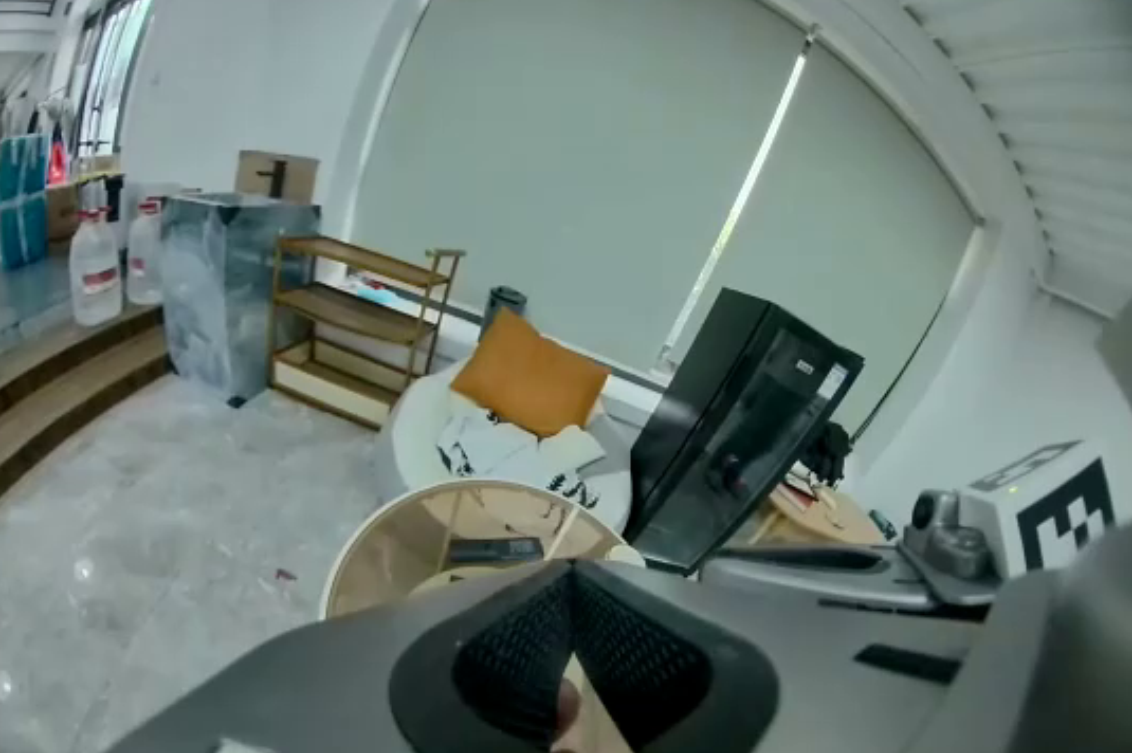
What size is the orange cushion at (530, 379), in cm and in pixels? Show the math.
True span ≈ 50.5 cm
Edges: (476, 347), (587, 413)
Apparent span = √((587 − 476)² + (413 − 347)²) = 129 px
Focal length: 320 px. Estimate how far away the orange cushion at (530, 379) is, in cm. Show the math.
Depth = focal length × true span ÷ apparent span = 320 × 50.5 ÷ 129 = 125.3 cm
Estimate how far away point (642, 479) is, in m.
1.145
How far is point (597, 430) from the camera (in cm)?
128.2
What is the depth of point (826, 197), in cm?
115.3
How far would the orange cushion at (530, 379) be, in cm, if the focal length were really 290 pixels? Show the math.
Depth = focal length × true span ÷ apparent span = 290 × 50.5 ÷ 129 = 113.5 cm
